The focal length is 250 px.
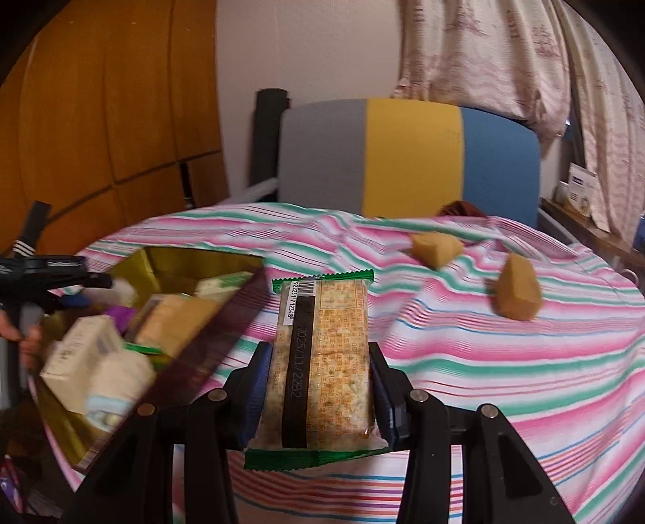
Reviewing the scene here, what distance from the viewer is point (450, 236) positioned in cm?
31.8

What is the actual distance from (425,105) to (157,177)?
1.165 meters

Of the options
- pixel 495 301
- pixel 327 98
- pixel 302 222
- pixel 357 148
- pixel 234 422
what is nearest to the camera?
pixel 234 422

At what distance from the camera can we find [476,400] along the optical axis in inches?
6.05

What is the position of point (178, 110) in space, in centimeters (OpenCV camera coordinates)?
(-67.5, -83.6, 84.9)

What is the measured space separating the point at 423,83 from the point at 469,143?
36.7 centimetres

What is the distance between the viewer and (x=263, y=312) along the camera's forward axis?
26.3 cm

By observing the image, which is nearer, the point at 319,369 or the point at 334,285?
the point at 319,369

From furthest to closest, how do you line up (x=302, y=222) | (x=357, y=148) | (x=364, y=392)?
(x=357, y=148)
(x=302, y=222)
(x=364, y=392)

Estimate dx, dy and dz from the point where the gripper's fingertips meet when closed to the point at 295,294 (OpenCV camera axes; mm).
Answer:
(-13, -29, 6)

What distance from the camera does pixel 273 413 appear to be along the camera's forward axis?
8.8 cm

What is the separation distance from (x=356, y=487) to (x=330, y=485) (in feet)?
0.054

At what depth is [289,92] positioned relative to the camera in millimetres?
987

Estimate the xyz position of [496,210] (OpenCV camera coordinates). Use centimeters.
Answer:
(68.1, -26.9, 72.4)

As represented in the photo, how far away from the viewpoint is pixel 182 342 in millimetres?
186

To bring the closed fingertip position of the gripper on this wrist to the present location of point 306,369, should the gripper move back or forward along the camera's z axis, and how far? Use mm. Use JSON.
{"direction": "back", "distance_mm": 28}

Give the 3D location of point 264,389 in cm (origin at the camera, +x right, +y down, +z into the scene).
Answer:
(-2.2, 4.5, 9.5)

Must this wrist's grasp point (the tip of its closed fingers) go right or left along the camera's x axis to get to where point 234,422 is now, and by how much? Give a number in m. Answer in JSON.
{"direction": "left", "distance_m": 0.028}

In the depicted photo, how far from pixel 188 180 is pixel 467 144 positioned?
1251mm

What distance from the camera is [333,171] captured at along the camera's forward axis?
2.953 feet

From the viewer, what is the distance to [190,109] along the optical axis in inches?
36.20

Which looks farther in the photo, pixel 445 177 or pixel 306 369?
pixel 445 177

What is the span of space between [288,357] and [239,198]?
805mm

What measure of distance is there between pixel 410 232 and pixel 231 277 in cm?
29.6

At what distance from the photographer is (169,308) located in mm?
254

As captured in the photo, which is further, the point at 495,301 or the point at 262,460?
the point at 495,301

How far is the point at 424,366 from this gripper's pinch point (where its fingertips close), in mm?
114
